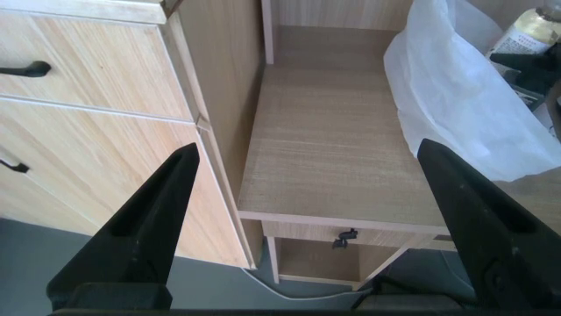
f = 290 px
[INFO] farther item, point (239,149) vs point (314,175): point (239,149)
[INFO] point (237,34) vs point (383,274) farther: point (383,274)
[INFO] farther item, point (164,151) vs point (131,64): point (164,151)
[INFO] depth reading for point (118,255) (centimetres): 7.5
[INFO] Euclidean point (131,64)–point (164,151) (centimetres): 15.1
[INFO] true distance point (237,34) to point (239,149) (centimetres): 19.2
